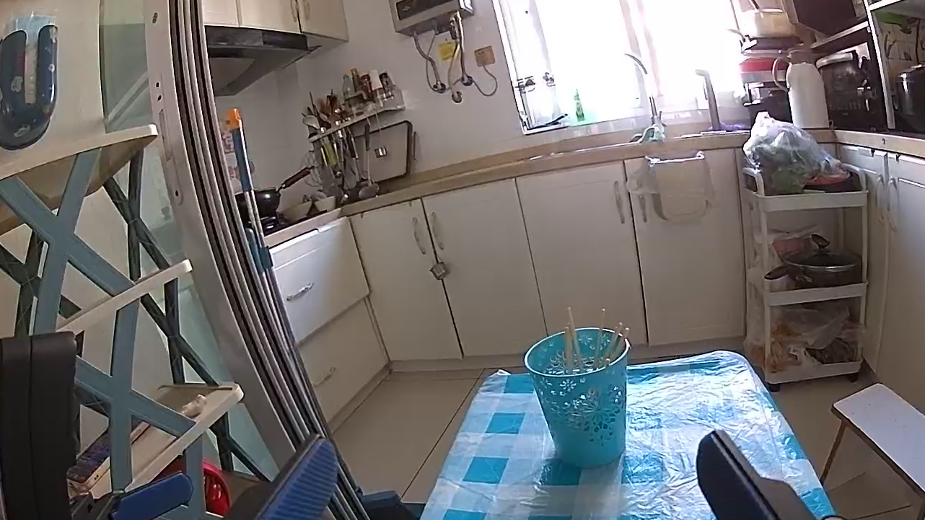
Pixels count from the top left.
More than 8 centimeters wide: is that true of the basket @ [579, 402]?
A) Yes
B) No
A
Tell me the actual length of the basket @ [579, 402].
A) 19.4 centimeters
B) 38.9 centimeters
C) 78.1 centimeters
A
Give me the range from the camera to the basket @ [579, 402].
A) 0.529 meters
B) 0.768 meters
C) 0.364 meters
A
